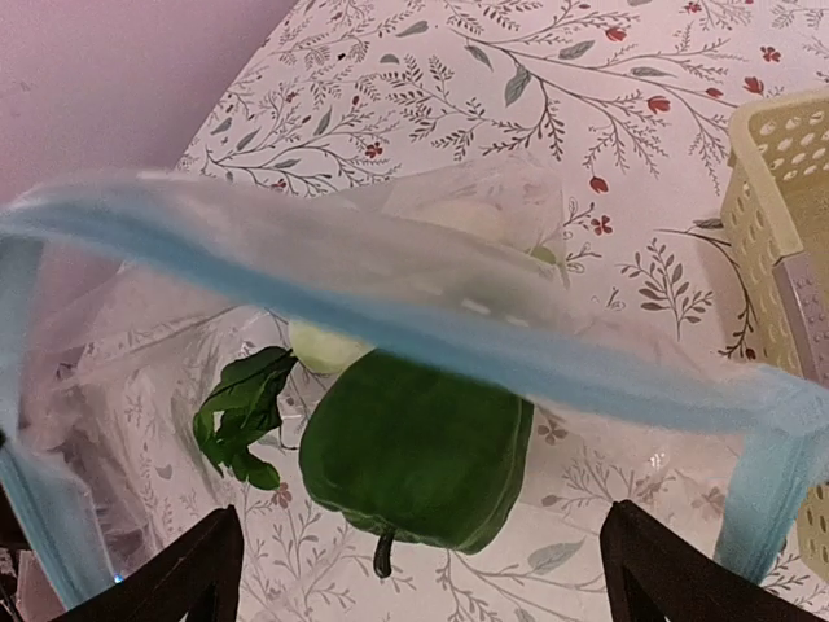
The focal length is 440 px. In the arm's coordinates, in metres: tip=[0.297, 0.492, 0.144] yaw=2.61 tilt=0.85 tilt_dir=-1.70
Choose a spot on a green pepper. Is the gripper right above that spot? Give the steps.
Green pepper: at (412, 450)
Spot straight below the gripper: (470, 512)
Error right in the picture ≈ -0.015 m
Error up in the picture ≈ 0.020 m
Picture right, in the arm's axes = (cos(yaw), sin(yaw)) = (cos(2.61), sin(2.61)) = (-0.862, 0.507)
Picture up, in the arm's axes = (-sin(yaw), cos(yaw)) = (-0.507, -0.862)
Move = error right * picture right + error up * picture up = -0.015 * (-0.862, 0.507) + 0.020 * (-0.507, -0.862) = (0.003, -0.025) m
Target = tip + move = (0.297, 0.492) + (0.003, -0.025) = (0.300, 0.467) m
Length of the move = sqrt(0.003^2 + (-0.025)^2) = 0.025 m
Lined up (within 0.02 m)? 0.025 >= 0.02, so no
